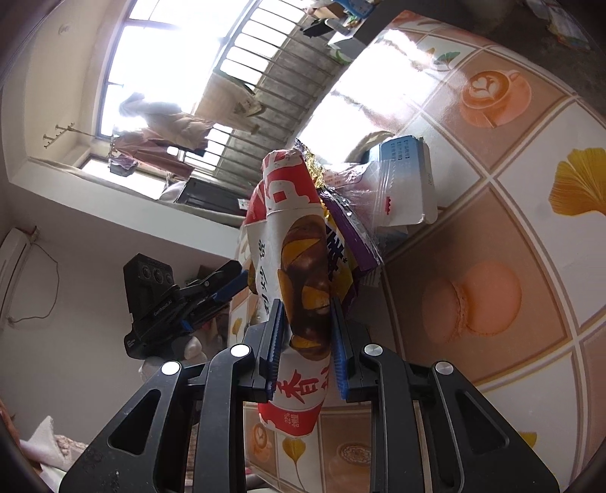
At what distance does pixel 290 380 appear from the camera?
10.6 centimetres

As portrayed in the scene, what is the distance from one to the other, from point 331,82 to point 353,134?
2.104m

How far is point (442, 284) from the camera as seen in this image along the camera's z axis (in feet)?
0.432

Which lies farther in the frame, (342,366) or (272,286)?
(272,286)

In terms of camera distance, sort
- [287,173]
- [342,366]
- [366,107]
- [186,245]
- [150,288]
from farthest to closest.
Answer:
[186,245], [366,107], [150,288], [287,173], [342,366]

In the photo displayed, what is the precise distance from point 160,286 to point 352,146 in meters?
0.286

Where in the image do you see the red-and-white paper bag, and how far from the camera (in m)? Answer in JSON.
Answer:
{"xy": [299, 281], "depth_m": 0.102}

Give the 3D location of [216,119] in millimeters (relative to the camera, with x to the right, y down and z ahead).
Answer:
(-929, -1308, 1892)

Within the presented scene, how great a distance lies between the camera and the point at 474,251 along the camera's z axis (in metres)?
0.117

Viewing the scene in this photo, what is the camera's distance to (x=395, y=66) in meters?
0.224

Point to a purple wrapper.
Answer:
[352,243]

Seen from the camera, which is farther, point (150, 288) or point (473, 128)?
point (150, 288)

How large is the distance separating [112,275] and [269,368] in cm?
183.6

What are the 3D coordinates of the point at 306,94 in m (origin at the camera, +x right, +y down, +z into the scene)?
(-0.049, -1.571, 1.954)

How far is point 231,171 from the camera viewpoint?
8.366ft

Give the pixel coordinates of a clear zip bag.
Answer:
[383,190]

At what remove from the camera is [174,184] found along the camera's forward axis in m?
2.243

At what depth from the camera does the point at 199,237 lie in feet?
4.610

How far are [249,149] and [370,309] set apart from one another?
8.523ft

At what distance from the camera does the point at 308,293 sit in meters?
0.103
